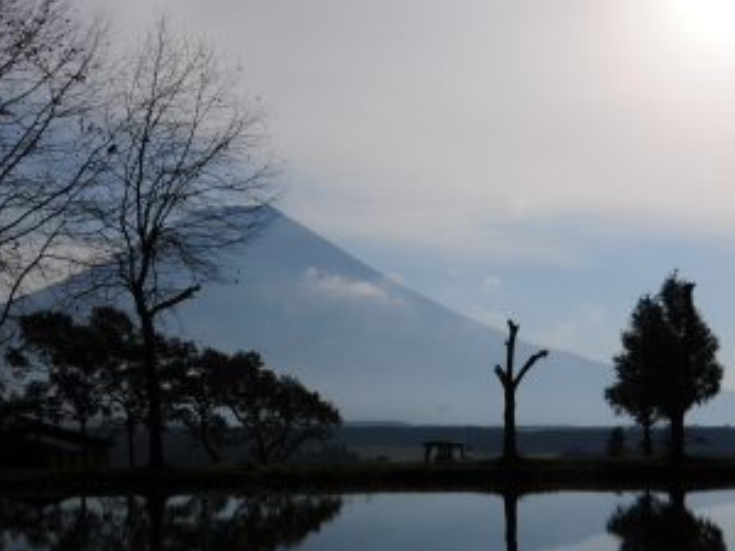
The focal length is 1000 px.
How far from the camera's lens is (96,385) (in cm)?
6130

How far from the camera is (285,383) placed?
67.1 m

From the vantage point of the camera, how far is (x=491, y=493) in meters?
27.7

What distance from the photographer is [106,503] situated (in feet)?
74.0

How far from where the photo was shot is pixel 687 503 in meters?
23.7

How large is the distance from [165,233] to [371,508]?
11.8 meters

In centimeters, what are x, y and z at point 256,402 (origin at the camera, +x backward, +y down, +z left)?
(-6396, 834, 727)

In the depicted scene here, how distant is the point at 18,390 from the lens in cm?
6708

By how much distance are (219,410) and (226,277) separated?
35596 millimetres

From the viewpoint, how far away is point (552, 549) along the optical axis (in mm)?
14013

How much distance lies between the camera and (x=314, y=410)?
66901 mm

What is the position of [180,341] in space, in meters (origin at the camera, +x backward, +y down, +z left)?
(-59.66, 4.08, 11.32)

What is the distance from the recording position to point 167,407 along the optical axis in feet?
199

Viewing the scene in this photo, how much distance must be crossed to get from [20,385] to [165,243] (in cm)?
4182

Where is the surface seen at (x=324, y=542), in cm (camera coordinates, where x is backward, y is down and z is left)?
(-1497, 412, 67)
